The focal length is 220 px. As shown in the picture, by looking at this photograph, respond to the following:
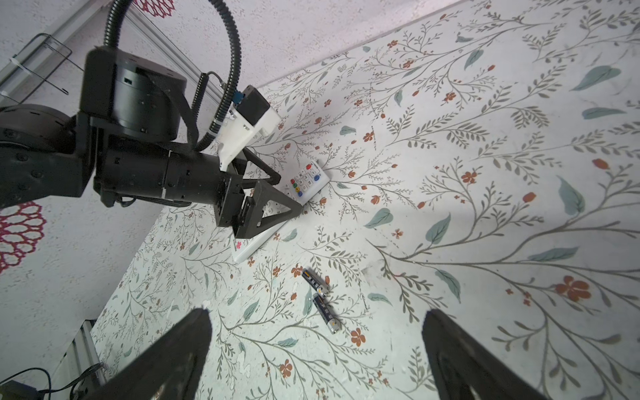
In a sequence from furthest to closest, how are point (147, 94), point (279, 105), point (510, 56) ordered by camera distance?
point (279, 105) → point (510, 56) → point (147, 94)

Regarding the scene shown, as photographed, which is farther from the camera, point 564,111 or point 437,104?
point 437,104

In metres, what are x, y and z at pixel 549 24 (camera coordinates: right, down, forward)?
(0.260, -0.179, 0.250)

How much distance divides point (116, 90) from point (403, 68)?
1.186ft

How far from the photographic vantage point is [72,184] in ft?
0.603

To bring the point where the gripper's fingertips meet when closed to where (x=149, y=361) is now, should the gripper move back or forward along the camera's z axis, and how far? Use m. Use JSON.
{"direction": "back", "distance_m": 0.029}

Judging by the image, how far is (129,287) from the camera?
1.755 feet

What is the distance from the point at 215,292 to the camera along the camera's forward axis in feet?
1.166

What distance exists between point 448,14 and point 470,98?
18.6 centimetres

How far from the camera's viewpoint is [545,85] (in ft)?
0.732

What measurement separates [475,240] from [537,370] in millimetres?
87

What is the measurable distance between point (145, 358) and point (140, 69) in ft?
0.674

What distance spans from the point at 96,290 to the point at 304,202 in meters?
0.686

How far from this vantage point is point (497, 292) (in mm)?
173

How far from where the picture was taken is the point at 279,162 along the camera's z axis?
1.389 feet

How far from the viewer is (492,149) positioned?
223 mm

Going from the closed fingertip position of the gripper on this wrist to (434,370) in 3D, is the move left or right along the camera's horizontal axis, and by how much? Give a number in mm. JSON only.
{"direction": "right", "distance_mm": 47}

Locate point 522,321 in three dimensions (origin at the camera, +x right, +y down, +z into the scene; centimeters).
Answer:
(14.6, 8.4, 15.9)

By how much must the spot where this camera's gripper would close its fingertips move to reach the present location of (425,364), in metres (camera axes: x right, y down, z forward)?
(0.086, 0.076, 0.082)

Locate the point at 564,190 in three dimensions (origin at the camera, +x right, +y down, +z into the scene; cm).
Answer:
(19.7, -0.3, 17.8)

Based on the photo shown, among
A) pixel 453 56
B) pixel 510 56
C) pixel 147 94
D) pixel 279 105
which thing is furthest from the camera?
pixel 279 105

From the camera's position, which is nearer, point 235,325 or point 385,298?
point 385,298

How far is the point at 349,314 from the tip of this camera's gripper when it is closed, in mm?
151

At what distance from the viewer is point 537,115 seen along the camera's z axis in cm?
21.4

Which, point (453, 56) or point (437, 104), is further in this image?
point (453, 56)

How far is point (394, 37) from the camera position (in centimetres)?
40.3

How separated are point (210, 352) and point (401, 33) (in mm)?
563
